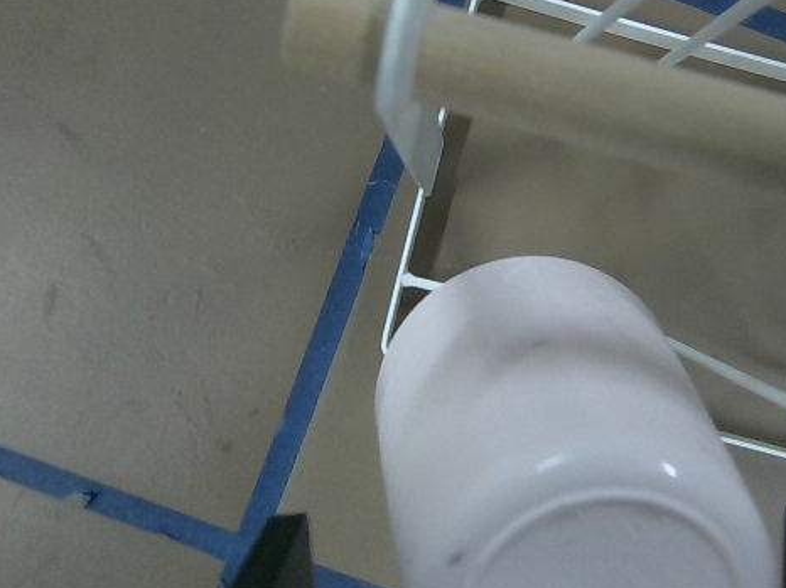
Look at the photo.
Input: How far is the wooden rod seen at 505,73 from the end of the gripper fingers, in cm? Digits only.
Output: 10.0
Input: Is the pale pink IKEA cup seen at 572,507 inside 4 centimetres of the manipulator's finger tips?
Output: no
